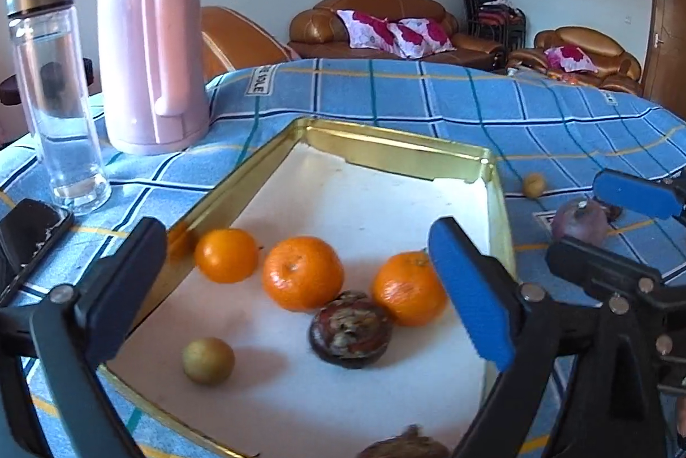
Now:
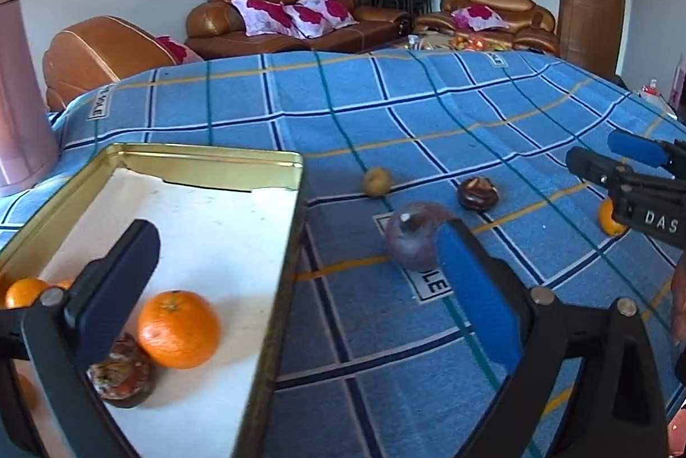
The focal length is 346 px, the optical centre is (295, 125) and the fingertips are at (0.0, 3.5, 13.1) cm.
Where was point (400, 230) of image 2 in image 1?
[572, 217]
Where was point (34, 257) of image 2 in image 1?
[222, 217]
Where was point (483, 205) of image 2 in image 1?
[611, 215]
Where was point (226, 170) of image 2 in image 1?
[410, 158]
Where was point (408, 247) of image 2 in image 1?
[577, 232]
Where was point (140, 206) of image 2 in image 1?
[326, 181]
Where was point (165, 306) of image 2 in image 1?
[414, 262]
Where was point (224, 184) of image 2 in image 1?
[407, 170]
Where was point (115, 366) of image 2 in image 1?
[366, 321]
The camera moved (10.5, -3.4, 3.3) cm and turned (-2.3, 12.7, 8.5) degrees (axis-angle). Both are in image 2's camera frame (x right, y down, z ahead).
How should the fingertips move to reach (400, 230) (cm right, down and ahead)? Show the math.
Same point in image 1: (572, 217)
Lens distortion: too large to triangulate
Depth ≈ 20.8 cm
Right of the camera ≈ 6.7 cm
Down from the camera ≈ 6.7 cm
From the fingertips = (right, down, depth) - fingertips = (6.7, 6.7, 20.8) - (0.0, 3.5, 13.1) = (6.7, 3.2, 7.7) cm
Between the fingers? no
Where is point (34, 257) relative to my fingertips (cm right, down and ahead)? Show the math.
Same point in image 1: (222, 217)
Lens distortion: too large to triangulate
Depth ≈ 19.4 cm
Right of the camera ≈ -20.0 cm
Down from the camera ≈ 10.1 cm
From the fingertips = (right, down, depth) - fingertips = (-20.0, 10.1, 19.4) - (0.0, 3.5, 13.1) = (-20.0, 6.6, 6.3) cm
Between the fingers? no
